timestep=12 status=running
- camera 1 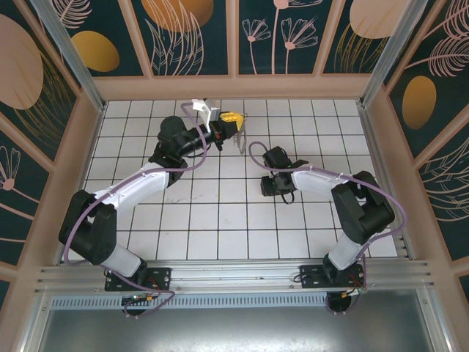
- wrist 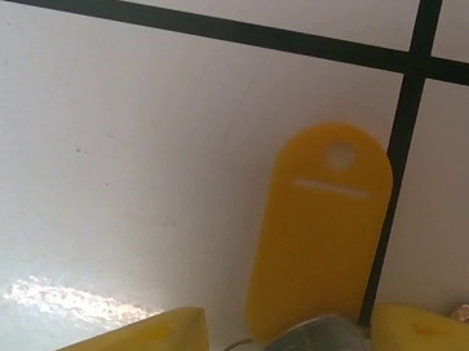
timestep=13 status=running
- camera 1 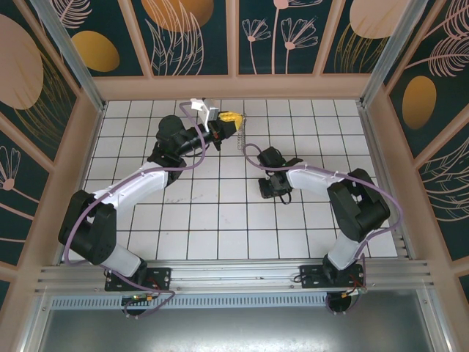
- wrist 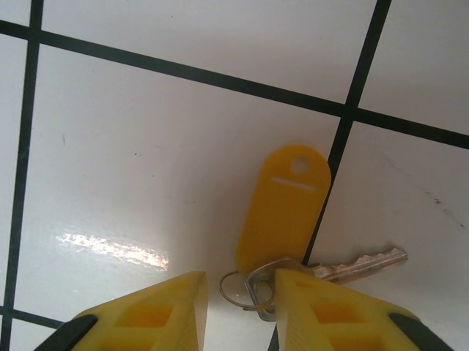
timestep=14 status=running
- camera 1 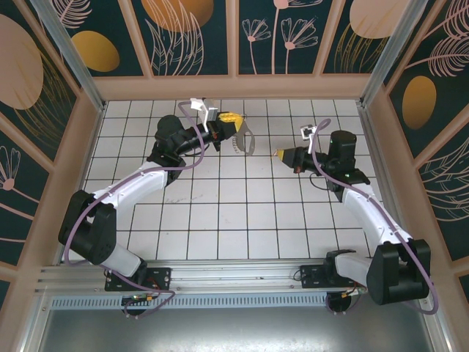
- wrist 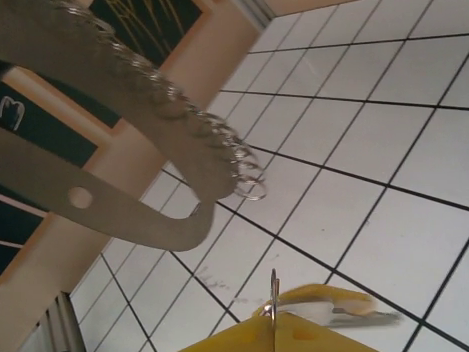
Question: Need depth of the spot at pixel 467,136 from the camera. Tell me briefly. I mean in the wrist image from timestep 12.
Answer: Looks like 0.09 m.

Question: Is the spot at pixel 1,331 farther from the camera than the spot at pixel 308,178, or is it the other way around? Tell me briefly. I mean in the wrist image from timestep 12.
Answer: My answer is the spot at pixel 1,331.

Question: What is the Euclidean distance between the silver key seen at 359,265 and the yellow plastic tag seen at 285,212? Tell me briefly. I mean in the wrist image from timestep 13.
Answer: Just about 0.03 m.

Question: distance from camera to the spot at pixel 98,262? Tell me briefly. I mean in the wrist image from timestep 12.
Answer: It's roughly 0.11 m from the lens.

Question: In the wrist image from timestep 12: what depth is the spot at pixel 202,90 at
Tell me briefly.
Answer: It's 0.10 m away.

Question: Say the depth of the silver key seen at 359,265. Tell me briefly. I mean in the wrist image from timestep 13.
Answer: Its depth is about 0.09 m.

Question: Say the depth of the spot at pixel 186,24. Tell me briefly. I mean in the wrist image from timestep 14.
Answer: The camera is 0.83 m from the spot at pixel 186,24.

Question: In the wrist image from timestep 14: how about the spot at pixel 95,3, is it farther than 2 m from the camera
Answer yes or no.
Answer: No

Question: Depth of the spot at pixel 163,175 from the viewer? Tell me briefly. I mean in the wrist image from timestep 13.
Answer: It's 0.09 m away.

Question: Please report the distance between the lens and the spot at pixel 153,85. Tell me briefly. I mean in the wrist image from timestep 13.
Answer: 0.09 m or so.

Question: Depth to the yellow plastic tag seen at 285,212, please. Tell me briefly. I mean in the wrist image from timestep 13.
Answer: The depth is 0.09 m.

